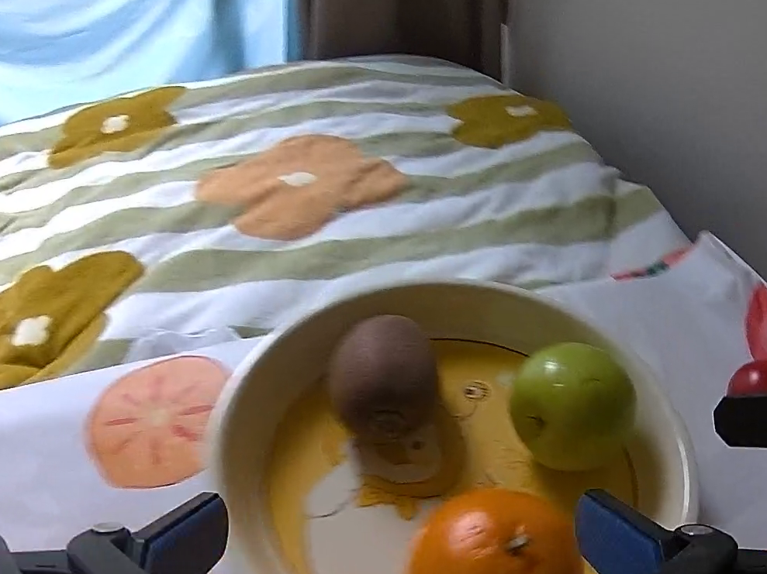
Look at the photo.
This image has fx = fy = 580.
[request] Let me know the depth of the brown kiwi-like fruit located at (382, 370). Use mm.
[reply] roughly 246 mm
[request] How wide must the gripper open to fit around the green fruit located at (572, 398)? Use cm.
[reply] roughly 5.3 cm
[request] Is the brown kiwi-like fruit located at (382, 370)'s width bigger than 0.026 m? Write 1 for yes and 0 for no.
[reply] 1
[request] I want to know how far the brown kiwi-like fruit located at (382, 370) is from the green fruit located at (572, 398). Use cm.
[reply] roughly 8.0 cm
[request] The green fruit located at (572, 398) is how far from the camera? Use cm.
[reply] roughly 22.3 cm
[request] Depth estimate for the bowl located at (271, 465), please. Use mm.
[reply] roughly 249 mm
